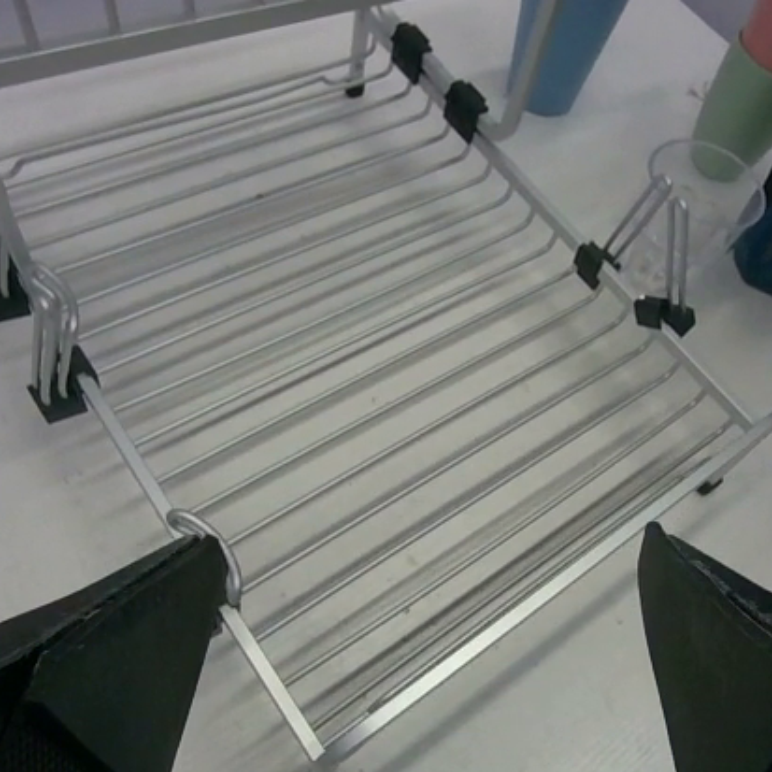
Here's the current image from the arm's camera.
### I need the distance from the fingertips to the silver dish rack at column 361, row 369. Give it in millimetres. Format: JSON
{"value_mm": 336}

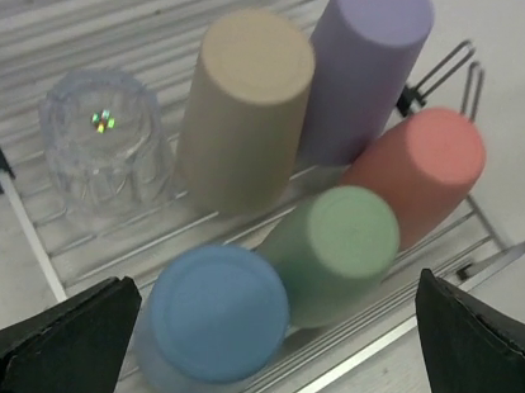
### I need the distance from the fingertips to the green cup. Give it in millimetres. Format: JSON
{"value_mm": 113}

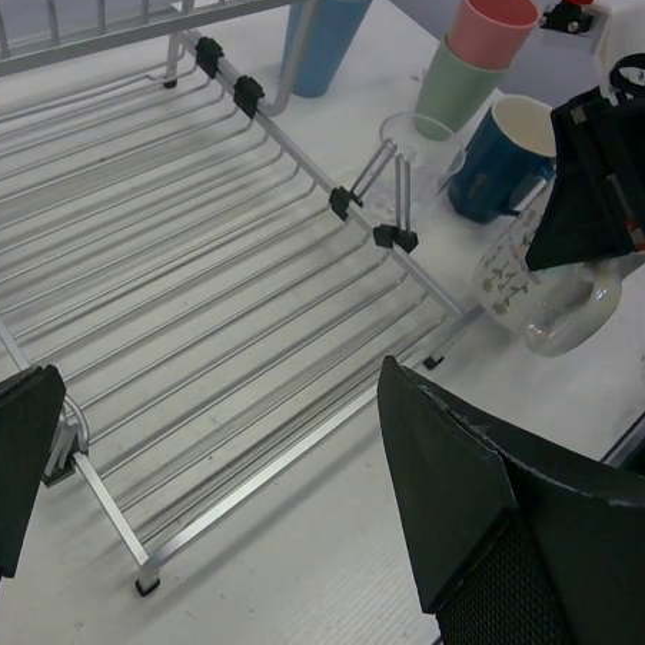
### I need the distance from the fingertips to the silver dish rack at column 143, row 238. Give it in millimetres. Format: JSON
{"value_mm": 386}

